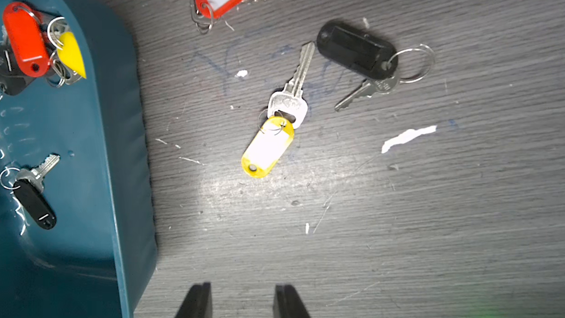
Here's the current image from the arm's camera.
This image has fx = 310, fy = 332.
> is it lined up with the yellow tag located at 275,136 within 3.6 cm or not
Yep.
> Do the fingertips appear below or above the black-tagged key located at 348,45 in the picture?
Below.
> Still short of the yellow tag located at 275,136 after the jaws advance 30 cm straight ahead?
Nope.
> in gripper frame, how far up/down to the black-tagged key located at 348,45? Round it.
Up by 4 cm.
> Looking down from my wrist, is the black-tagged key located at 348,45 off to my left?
Nope.
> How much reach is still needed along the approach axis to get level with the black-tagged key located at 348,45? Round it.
12 cm.
